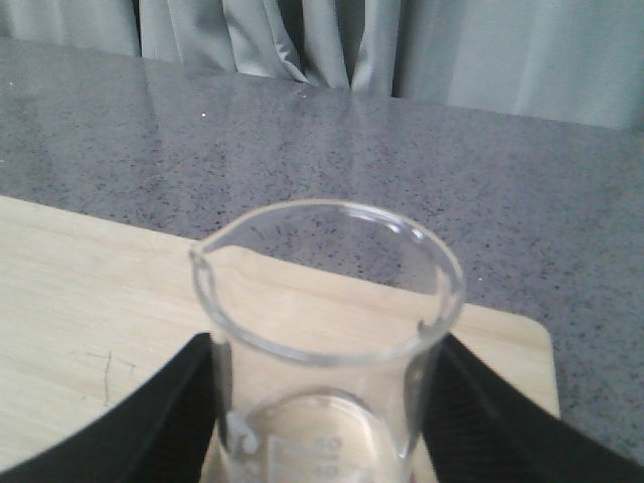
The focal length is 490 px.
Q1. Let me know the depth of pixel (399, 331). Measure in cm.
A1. 13.1 centimetres, roughly.

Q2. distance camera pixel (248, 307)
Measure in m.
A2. About 0.133 metres.

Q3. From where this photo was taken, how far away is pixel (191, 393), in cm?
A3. The camera is 9.3 centimetres from pixel (191, 393).

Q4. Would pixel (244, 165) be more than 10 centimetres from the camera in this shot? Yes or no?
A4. Yes.

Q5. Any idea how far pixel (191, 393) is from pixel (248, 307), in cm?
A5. Estimated: 4.1 centimetres.

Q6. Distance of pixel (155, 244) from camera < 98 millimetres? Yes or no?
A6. No.

